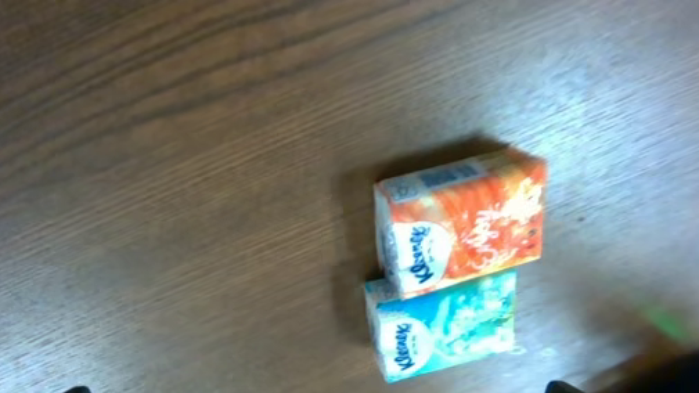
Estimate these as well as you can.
[INFO] required jaw opening for the orange tissue pack (cm): 5
[INFO] the orange tissue pack len (cm): 8
